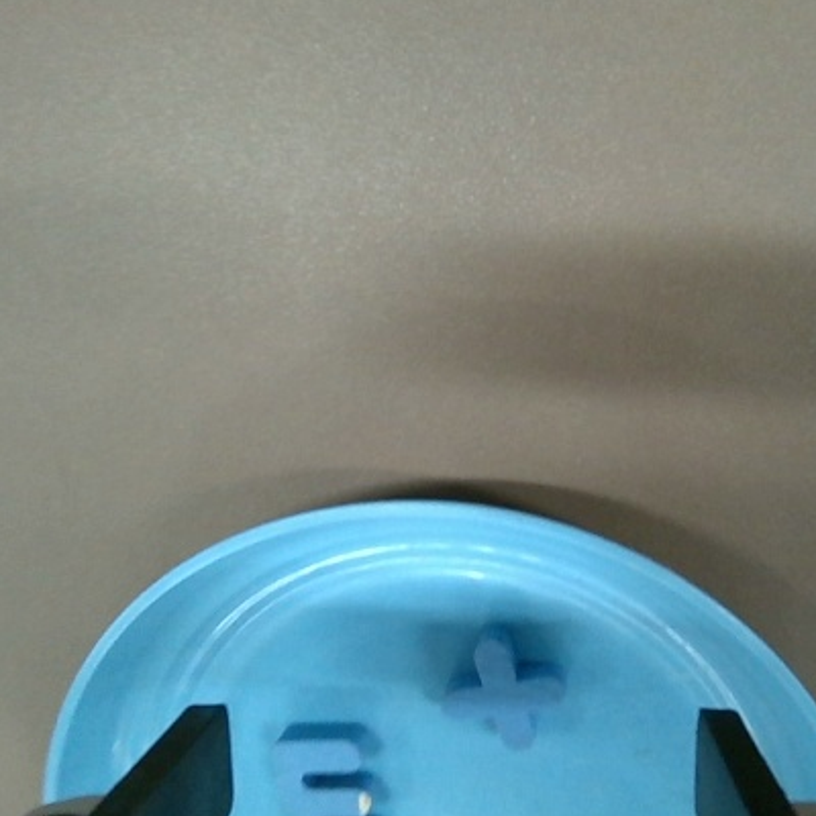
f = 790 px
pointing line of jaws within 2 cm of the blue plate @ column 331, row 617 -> nope
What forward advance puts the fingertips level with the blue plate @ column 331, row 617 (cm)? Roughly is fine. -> ~3 cm
